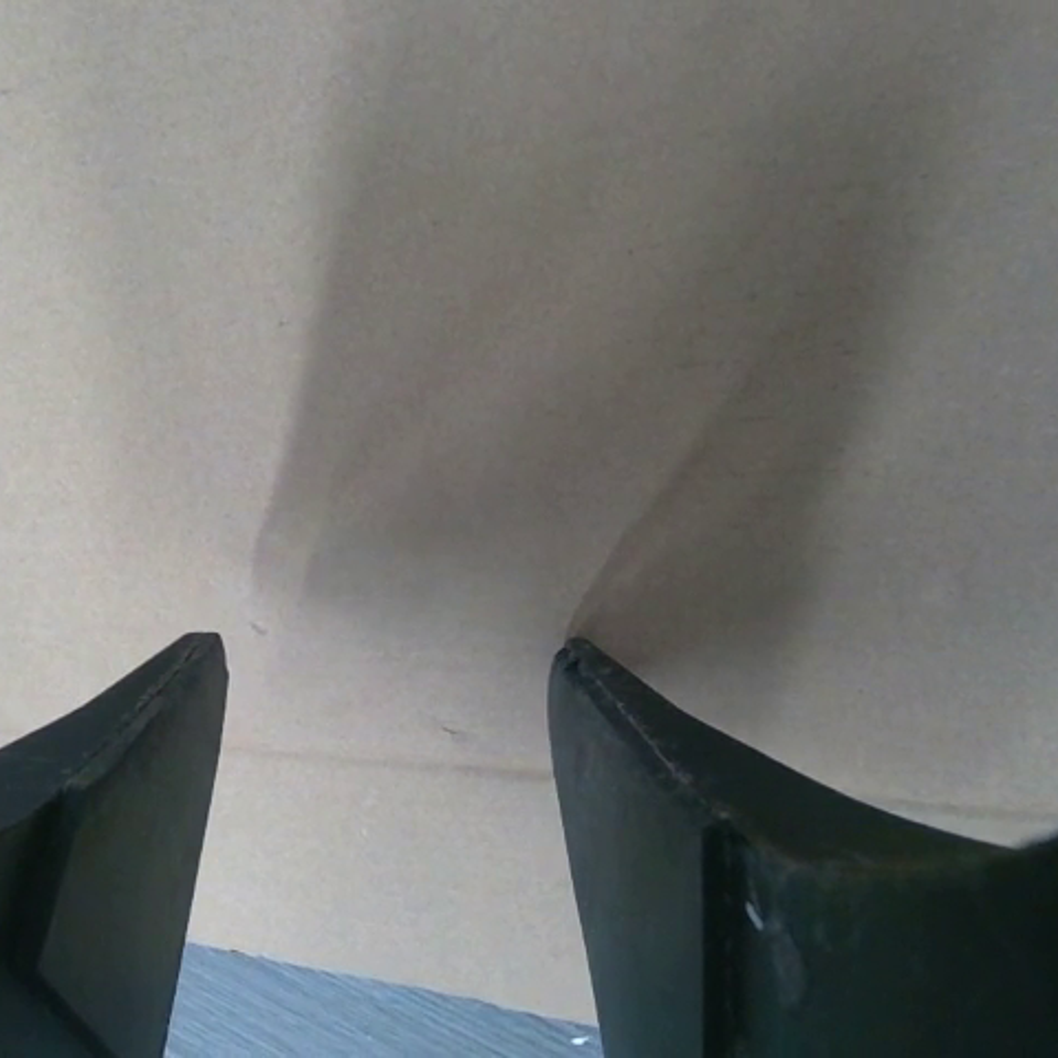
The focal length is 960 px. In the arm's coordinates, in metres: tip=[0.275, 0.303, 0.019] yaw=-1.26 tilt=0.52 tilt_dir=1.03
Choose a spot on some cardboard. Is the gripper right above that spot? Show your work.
Cardboard: at (382, 336)
Spot straight below the gripper: (403, 624)
Error right in the picture ≈ -0.002 m
Error up in the picture ≈ 0.049 m
Picture right, in the arm's axes = (cos(yaw), sin(yaw)) = (cos(-1.26), sin(-1.26)) = (0.306, -0.952)
Picture up, in the arm's axes = (-sin(yaw), cos(yaw)) = (0.952, 0.306)
Move = error right * picture right + error up * picture up = -0.002 * (0.306, -0.952) + 0.049 * (0.952, 0.306) = (0.046, 0.017) m
New position = tip + move = (0.275, 0.303) + (0.046, 0.017) = (0.321, 0.320) m
Length of the move = sqrt(0.046^2 + 0.017^2) = 0.049 m
Lined up (within 0.02 m)? 0.049 >= 0.02, so no
